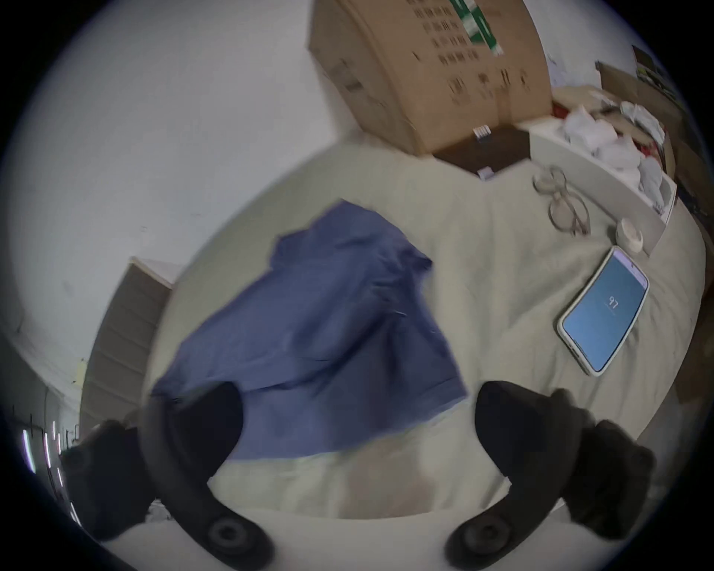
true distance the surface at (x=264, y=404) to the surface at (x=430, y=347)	20.6 centimetres
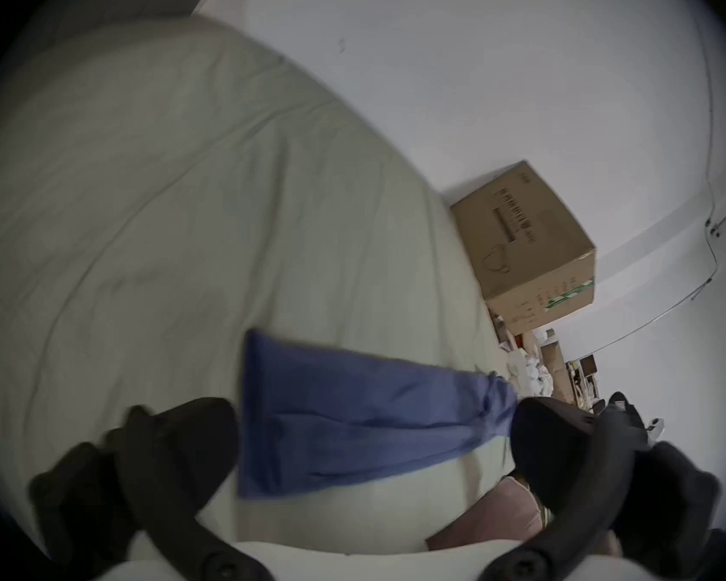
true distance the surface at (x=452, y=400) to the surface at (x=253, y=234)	37.4 centimetres
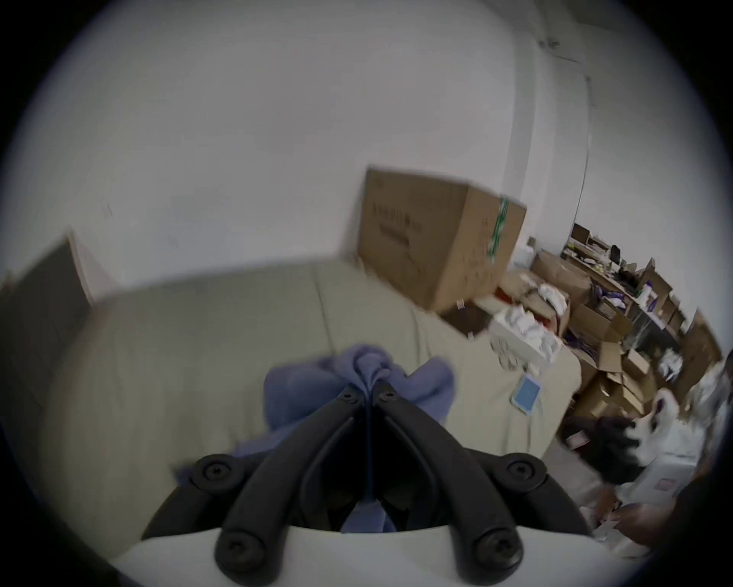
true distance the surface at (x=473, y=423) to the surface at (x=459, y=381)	11.9 centimetres
